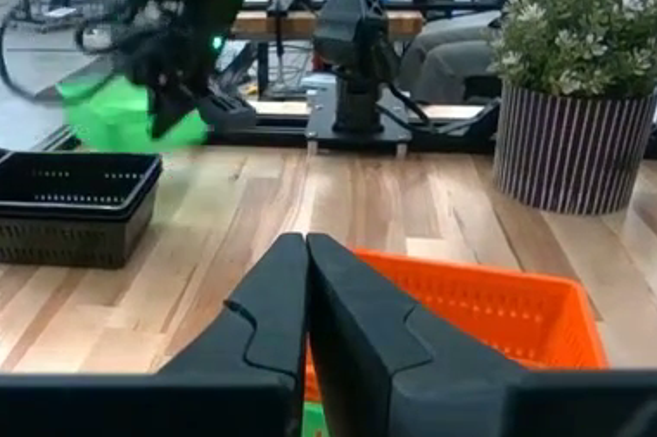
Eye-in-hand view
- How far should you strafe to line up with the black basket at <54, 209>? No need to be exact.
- The left/right gap between the gripper fingers and the black basket at <54, 209> measures 17 centimeters left.
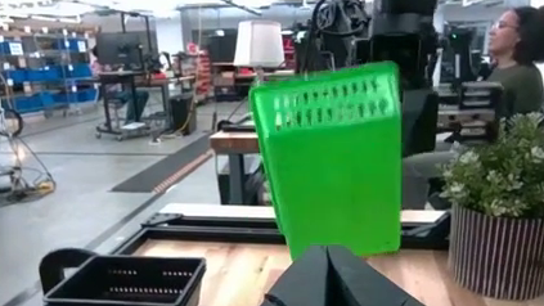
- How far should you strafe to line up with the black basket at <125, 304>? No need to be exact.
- The left/right gap between the gripper fingers and the black basket at <125, 304> measures 19 centimeters left.
